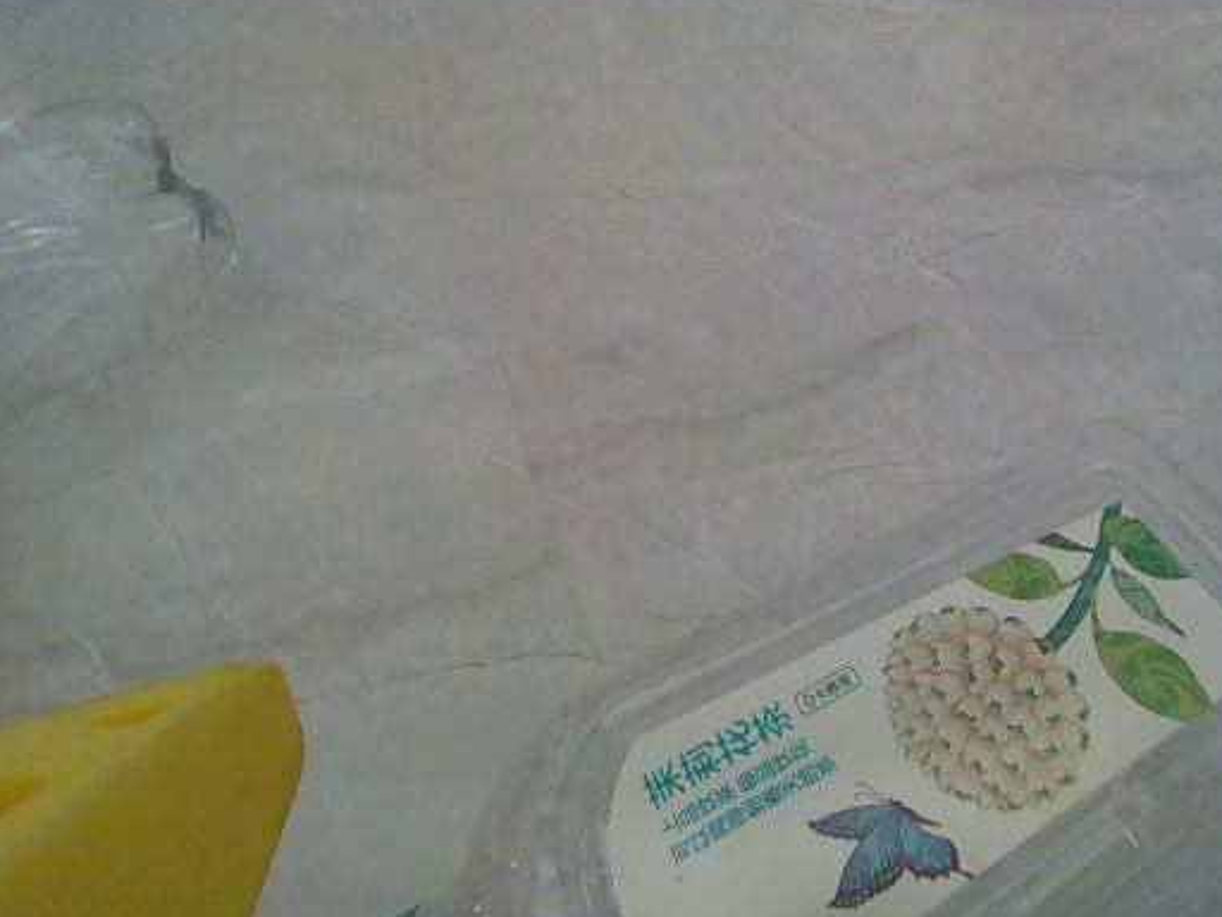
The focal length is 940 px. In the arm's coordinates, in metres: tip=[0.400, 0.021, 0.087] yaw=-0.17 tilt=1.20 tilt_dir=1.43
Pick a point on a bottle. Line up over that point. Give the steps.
Bottle: at (998, 698)
Where the gripper would land: (776, 767)
Error right in the picture ≈ 0.026 m
Error up in the picture ≈ 0.007 m
Picture right, in the arm's axes = (cos(yaw), sin(yaw)) = (cos(-0.17), sin(-0.17)) = (0.986, -0.169)
Picture up, in the arm's axes = (-sin(yaw), cos(yaw)) = (0.169, 0.986)
Move = error right × picture right + error up × picture up = 0.026 × (0.986, -0.169) + 0.007 × (0.169, 0.986) = (0.027, 0.003) m
Goal = tip + move = (0.400, 0.021) + (0.027, 0.003) = (0.427, 0.024) m
Distance to move = √(0.027² + 0.003²) = 0.027 m
Already lined up (within 0.02 m)? 0.027 ≥ 0.02, so no
